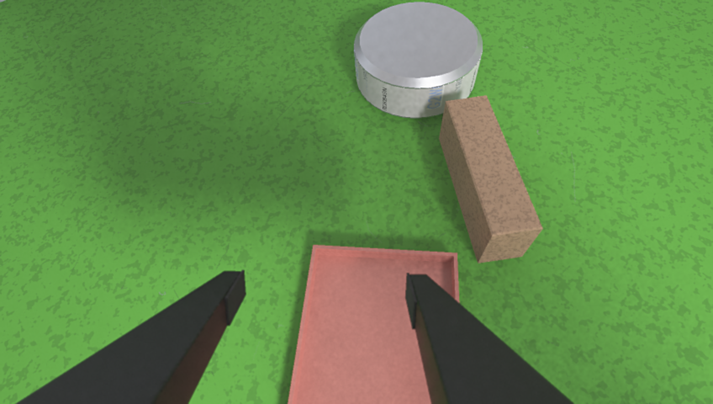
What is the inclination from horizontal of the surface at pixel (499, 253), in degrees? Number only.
90
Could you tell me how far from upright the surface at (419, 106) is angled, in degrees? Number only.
0
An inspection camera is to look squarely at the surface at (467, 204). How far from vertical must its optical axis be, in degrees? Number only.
90
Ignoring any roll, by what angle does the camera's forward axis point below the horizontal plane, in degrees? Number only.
59
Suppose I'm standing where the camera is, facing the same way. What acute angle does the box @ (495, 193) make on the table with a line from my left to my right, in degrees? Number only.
83
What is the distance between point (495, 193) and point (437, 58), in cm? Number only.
10
